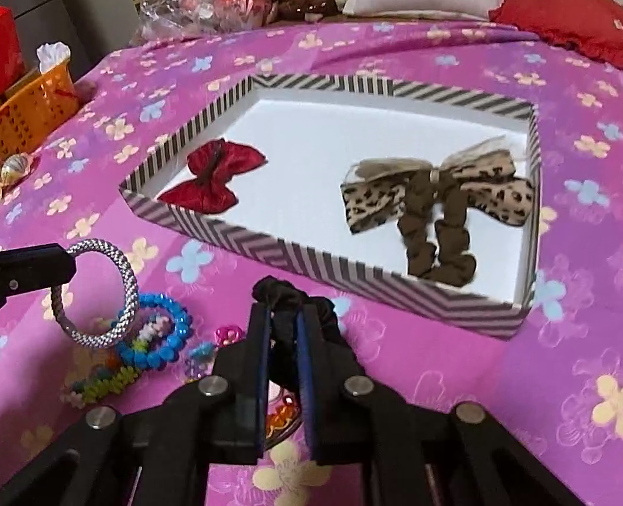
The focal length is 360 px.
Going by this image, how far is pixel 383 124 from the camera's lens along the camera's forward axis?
0.336 meters

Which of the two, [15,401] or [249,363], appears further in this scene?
[15,401]

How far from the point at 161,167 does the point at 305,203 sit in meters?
0.152

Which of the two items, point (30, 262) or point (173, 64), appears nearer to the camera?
point (30, 262)

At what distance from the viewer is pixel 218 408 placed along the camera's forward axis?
0.245 feet

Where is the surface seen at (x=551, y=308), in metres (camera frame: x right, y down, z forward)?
(0.149, 0.037, 0.187)

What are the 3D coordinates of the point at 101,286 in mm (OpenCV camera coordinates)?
(-172, 31, 262)

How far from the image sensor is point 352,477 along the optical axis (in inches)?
6.00

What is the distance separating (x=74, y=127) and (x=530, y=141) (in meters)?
0.710

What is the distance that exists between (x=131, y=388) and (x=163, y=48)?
0.883 m

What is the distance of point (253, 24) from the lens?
79.4 cm

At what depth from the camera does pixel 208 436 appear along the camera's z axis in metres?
0.068

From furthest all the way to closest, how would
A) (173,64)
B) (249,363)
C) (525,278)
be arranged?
1. (173,64)
2. (525,278)
3. (249,363)

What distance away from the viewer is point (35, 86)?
481mm

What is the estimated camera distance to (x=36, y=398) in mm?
197

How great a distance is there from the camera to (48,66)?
0.499 metres

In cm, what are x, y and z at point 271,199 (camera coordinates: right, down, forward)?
(-3.3, -4.4, 29.3)

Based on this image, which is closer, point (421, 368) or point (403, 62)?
point (421, 368)

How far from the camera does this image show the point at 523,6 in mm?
505

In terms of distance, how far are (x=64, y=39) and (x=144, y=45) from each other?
2.233 feet

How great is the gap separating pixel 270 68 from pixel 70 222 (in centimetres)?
33.7

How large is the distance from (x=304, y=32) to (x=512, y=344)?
2.122 ft

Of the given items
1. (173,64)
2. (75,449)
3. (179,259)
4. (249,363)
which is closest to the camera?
(75,449)
